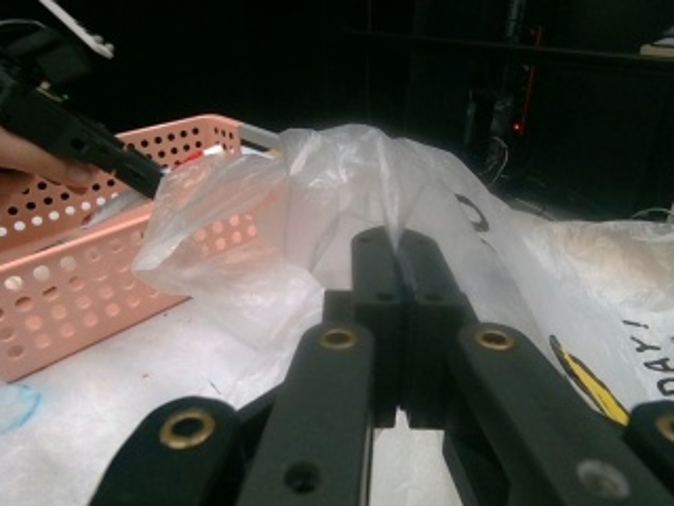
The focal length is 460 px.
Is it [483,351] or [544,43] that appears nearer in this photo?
[483,351]

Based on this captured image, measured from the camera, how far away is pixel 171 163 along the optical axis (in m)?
0.518

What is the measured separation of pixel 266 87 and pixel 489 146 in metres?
0.992

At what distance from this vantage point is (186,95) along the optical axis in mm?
1230

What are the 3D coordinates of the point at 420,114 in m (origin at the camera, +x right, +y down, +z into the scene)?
(0.290, -0.481, 1.585)

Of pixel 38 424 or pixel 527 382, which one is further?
pixel 38 424

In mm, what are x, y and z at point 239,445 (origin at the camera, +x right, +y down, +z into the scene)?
(-12, 24, 58)

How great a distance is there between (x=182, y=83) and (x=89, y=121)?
3.060 ft

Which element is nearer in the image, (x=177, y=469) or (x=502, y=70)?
(x=177, y=469)

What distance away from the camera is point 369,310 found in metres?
0.081

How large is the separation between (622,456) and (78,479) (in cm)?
26.5

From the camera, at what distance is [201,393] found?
28.1cm

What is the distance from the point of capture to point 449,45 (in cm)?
116.9

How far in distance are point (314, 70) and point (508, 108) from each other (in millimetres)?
883

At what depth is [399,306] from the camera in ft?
0.269

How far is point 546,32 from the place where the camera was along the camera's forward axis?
1.803 metres

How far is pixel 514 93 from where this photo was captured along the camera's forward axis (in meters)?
1.868

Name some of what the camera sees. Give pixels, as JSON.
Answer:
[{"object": "plastic bag", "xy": [329, 199]}]
